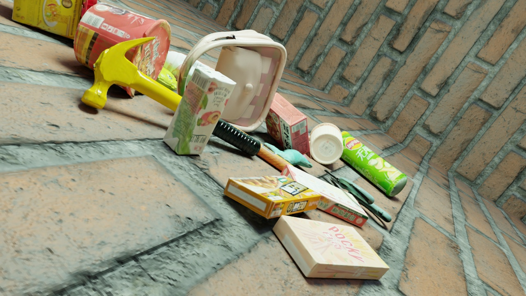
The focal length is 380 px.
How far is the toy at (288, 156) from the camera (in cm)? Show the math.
Edges: (266, 142), (305, 167)
True span across the line of sight ≈ 9.3 cm
Span in the image = √((305 - 266)² + (167 - 142)²) = 46 px
Distance = focal length · true span / span in the image = 380 · 9.3 / 46 = 76.8 cm
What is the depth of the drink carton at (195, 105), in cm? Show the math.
Edges: (217, 71), (178, 154)
True span across the line of sight ≈ 13.1 cm
Span in the image = √((217 - 178)² + (154 - 71)²) = 92 px
Distance = focal length · true span / span in the image = 380 · 13.1 / 92 = 54.1 cm
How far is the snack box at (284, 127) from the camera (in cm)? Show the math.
Edges: (266, 115), (309, 151)
True span across the line of sight ≈ 12.3 cm
Span in the image = √((309 - 266)² + (151 - 115)²) = 56 px
Distance = focal length · true span / span in the image = 380 · 12.3 / 56 = 83.5 cm
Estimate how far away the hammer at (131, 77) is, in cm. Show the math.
Edges: (85, 91), (261, 146)
True span across the line of sight ≈ 29.1 cm
Span in the image = √((261 - 85)² + (146 - 91)²) = 184 px
Distance = focal length · true span / span in the image = 380 · 29.1 / 184 = 60.1 cm
